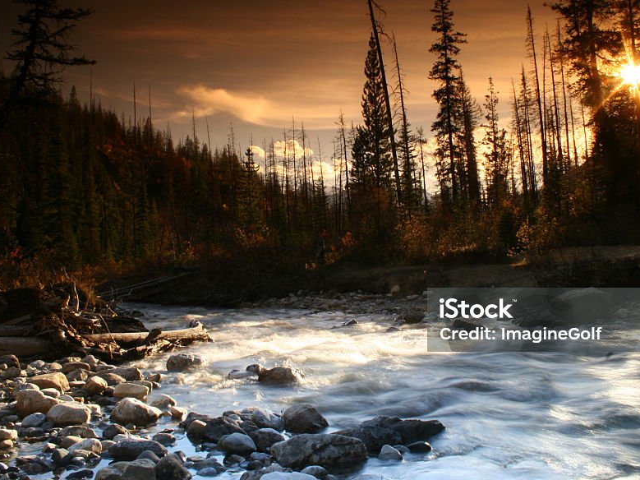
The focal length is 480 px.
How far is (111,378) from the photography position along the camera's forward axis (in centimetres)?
634

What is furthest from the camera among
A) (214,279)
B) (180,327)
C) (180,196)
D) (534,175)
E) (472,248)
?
(180,196)

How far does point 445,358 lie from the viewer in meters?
7.93

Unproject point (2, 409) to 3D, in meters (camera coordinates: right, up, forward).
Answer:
(-3.13, -1.68, 4.91)

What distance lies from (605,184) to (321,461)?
17169mm

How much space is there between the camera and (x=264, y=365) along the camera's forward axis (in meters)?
7.75

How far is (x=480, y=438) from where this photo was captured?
4.45 m

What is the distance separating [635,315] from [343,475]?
8.72 meters

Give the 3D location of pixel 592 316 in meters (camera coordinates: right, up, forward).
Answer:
(5.66, -1.60, 9.68)

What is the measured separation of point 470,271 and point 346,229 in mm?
9240

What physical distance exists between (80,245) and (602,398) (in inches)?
1736

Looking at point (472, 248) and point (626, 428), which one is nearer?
point (626, 428)

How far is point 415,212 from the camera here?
64.0 feet

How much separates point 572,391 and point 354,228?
15440 mm

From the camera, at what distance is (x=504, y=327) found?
10124 millimetres

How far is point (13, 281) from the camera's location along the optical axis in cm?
1264

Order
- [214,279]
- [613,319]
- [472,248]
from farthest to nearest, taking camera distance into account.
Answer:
[214,279]
[472,248]
[613,319]

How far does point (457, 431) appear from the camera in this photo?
15.3 feet

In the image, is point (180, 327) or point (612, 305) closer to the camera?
point (612, 305)

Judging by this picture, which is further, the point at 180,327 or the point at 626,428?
the point at 180,327

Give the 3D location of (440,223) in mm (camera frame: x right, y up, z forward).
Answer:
(4843, 673, 18990)

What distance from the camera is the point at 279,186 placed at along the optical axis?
67892 mm

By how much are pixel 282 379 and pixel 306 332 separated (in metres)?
4.53
